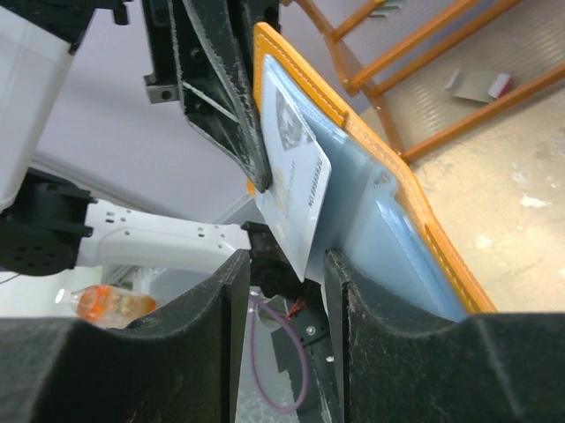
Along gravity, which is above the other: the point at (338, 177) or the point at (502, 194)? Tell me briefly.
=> The point at (338, 177) is higher.
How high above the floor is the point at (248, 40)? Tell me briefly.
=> Its height is 378 millimetres.
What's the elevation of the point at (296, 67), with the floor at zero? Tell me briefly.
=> Its height is 379 millimetres.
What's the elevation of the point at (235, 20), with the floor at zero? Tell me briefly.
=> Its height is 385 millimetres.
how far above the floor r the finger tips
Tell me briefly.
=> I'd estimate 336 millimetres.
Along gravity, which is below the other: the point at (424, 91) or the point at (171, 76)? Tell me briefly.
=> The point at (424, 91) is lower.
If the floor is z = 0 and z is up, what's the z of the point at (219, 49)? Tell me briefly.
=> Its height is 387 millimetres.
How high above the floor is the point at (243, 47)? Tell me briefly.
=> Its height is 378 millimetres.
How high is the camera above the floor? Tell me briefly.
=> The camera is at 440 millimetres.
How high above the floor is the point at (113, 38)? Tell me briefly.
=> It's 373 millimetres up.
